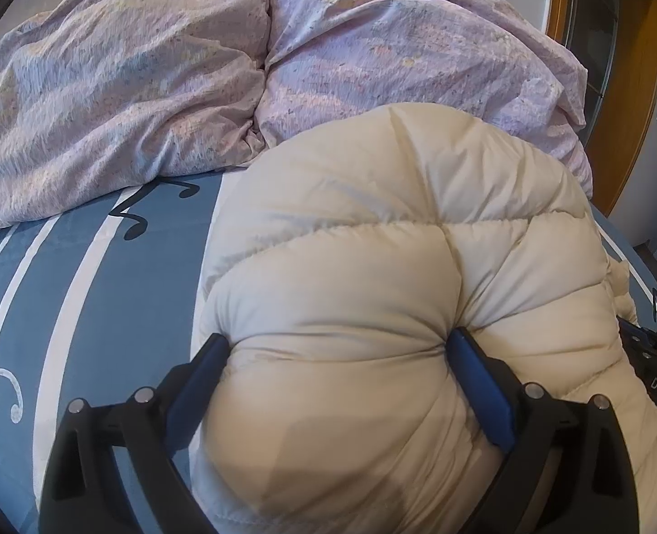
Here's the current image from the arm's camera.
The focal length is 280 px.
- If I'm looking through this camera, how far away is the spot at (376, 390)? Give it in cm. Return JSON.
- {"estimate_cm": 7.7}
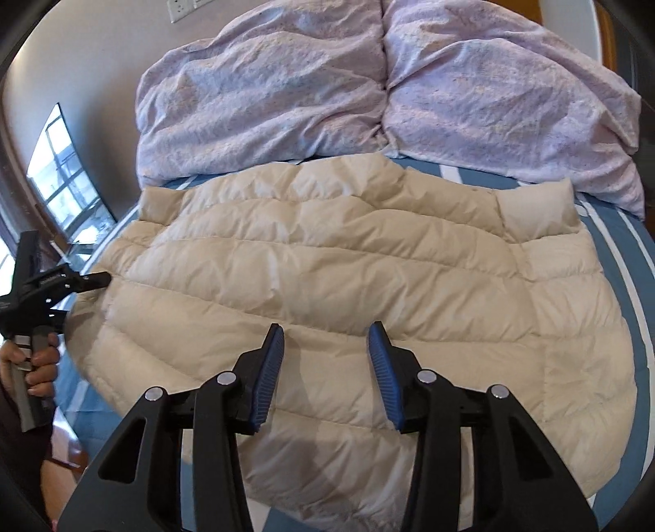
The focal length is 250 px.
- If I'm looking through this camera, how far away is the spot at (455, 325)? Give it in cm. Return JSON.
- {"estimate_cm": 12.2}
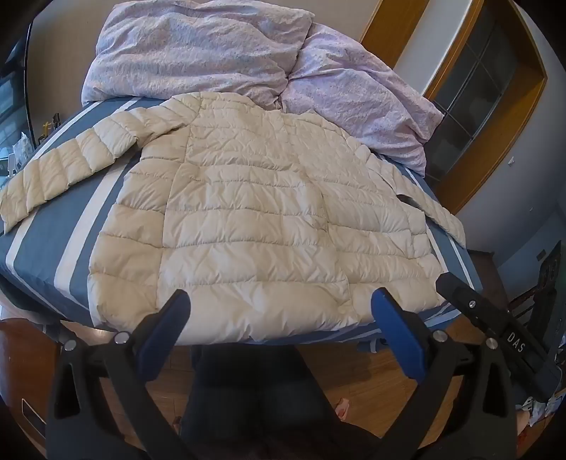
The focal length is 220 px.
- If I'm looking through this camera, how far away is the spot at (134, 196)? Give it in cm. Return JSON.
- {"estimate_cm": 21.1}
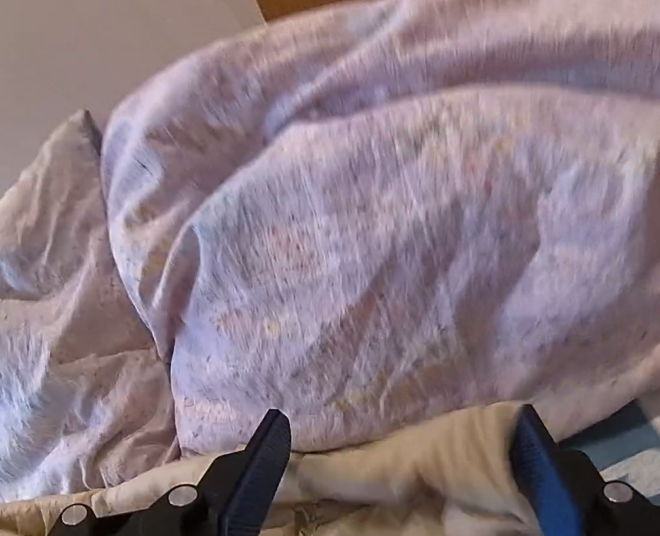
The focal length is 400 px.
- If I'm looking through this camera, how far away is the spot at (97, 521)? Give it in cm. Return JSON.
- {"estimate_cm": 6.8}
